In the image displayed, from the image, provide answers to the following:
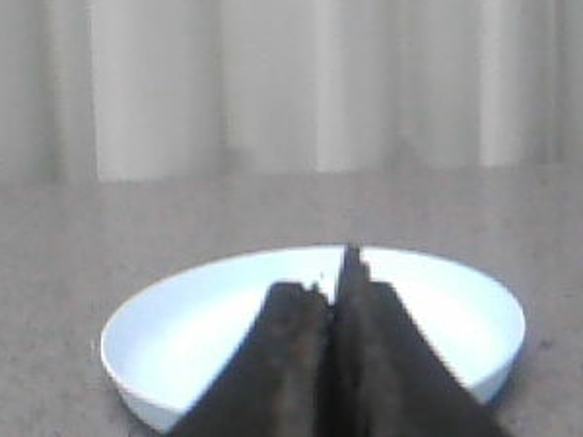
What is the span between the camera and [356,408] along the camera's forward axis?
96 millimetres

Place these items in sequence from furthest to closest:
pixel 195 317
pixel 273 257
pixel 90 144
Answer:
pixel 90 144 > pixel 273 257 > pixel 195 317

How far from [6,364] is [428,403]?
1.286ft

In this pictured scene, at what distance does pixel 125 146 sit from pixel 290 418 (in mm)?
695

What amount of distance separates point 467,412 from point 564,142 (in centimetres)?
71.7

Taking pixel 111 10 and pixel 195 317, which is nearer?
pixel 195 317

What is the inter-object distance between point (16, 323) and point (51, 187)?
0.947 ft

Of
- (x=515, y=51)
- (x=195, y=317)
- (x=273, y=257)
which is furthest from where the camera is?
(x=515, y=51)

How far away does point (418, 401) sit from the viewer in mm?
90

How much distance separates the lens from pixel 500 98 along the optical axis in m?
0.743

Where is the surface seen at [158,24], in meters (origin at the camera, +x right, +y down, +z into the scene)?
(-0.104, -0.152, 0.739)

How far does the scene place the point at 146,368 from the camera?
1.394ft

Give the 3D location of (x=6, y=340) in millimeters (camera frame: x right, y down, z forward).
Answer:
(-137, 58, 477)

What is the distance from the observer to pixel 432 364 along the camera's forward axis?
98mm

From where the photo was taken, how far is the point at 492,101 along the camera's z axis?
0.746 metres

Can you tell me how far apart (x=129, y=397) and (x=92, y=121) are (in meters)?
0.441

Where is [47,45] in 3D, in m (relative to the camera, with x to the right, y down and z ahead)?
(-0.197, -0.140, 0.773)

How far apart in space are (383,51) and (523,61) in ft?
0.362

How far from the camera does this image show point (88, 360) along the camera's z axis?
449mm

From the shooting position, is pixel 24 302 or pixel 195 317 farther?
pixel 24 302

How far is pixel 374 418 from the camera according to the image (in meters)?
0.088

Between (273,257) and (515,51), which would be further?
(515,51)

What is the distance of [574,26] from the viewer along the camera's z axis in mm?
740
